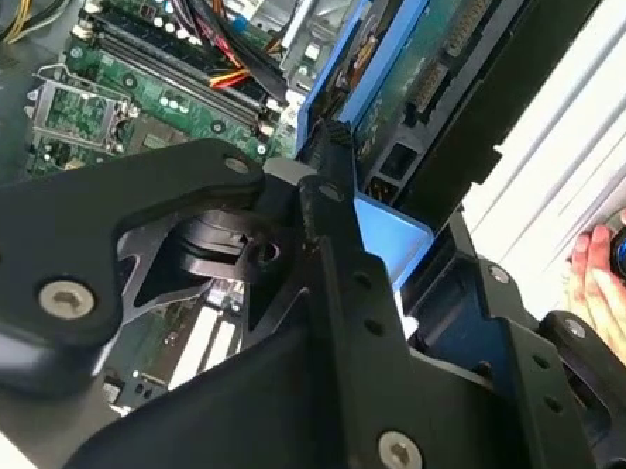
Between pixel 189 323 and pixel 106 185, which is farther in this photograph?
pixel 189 323

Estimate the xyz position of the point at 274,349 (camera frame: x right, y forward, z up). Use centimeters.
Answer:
(-0.5, 8.0, -1.6)

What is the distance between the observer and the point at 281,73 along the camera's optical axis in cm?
35.4

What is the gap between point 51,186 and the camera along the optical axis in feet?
0.276

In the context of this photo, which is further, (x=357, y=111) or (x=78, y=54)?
(x=78, y=54)

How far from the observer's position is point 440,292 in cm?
13.2

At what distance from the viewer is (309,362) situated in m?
0.079

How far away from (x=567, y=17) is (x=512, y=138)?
37.0cm

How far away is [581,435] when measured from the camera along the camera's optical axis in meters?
0.079

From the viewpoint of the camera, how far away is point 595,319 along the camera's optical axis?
1.561 ft

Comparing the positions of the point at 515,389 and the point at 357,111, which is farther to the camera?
the point at 357,111

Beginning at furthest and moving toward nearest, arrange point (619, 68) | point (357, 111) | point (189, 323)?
point (189, 323), point (619, 68), point (357, 111)

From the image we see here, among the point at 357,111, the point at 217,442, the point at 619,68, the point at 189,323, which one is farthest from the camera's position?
the point at 189,323

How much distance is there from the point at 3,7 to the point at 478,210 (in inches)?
16.16

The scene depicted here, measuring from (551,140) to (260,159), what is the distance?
0.787 feet

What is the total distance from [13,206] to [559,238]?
488mm

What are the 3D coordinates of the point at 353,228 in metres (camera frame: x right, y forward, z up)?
(0.008, 0.106, 0.001)

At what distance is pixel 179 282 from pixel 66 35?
393mm

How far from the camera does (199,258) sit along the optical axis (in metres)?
0.113

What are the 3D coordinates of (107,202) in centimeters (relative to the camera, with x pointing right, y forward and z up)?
(-3.1, 8.6, 0.5)

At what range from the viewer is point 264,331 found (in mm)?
110

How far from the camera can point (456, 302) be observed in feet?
0.410

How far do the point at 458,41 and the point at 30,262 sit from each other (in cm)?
8.7
